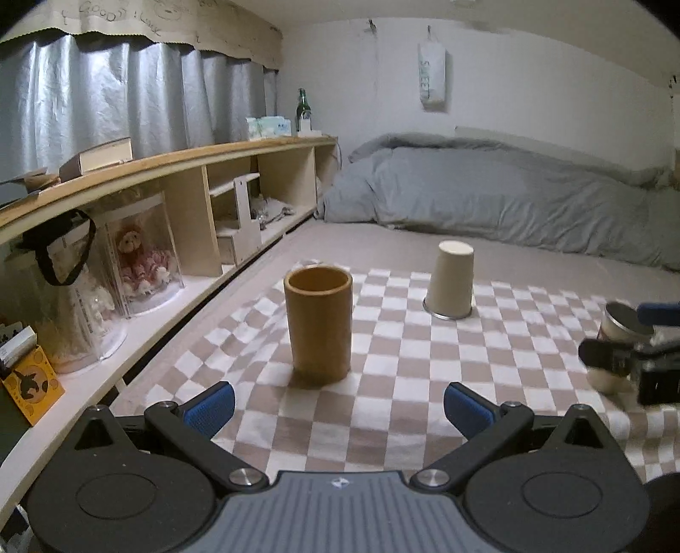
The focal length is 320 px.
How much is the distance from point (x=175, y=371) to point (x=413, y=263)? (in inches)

25.4 inches.

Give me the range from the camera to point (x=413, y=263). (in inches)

32.6 inches.

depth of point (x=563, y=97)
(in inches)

38.4 inches.

